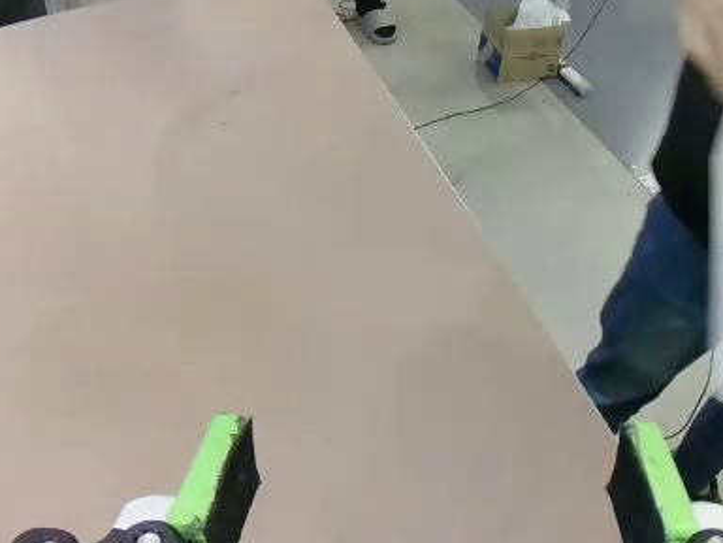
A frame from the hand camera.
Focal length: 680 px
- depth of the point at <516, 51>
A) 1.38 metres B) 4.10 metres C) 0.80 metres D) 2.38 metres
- D)
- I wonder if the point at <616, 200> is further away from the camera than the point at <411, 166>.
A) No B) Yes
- B)
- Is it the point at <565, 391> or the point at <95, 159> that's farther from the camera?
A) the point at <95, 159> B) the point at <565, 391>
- A)
